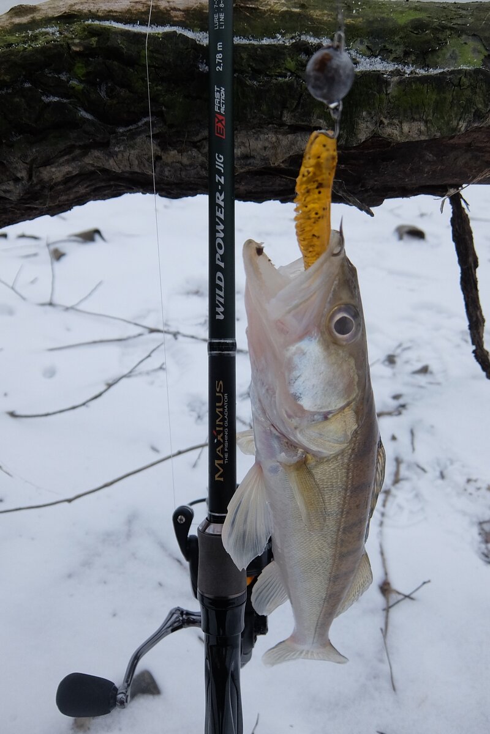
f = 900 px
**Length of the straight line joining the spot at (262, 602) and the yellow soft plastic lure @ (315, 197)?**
249 mm.

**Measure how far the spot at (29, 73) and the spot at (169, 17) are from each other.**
93 mm.

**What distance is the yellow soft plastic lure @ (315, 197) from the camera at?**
431 mm.

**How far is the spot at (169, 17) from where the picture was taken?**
557 mm.

